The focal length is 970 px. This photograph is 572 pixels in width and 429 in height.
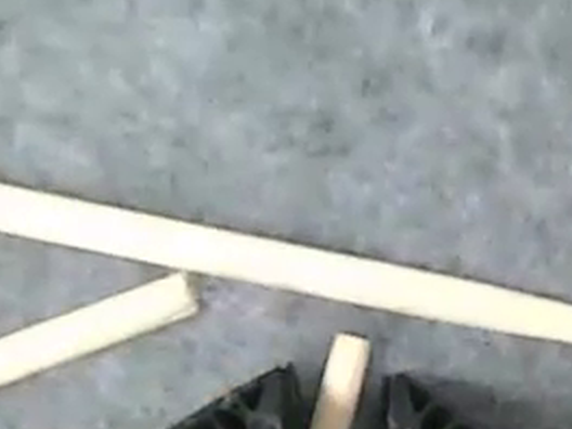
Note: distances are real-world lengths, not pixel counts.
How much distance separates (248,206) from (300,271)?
1.1 cm

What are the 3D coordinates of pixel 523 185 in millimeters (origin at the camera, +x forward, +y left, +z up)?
(122, -30, 4)

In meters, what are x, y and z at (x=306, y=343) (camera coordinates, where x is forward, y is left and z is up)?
(0.122, -0.003, -0.016)

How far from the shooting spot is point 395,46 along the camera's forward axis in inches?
4.92

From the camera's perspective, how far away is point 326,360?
122 mm

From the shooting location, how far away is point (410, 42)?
0.410 ft

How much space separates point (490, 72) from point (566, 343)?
0.036m

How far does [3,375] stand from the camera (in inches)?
4.87

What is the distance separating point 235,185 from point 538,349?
0.044 metres

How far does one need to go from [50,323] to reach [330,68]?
47 mm

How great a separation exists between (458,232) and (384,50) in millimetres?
25

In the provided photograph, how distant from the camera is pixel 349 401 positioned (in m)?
0.120

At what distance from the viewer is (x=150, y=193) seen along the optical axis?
0.125 metres

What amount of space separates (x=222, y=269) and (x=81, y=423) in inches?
1.02

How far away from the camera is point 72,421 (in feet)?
0.405

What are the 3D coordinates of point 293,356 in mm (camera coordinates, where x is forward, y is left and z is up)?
(122, -1, -18)

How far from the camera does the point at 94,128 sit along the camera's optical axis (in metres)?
0.127

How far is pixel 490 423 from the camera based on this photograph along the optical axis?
12.1cm
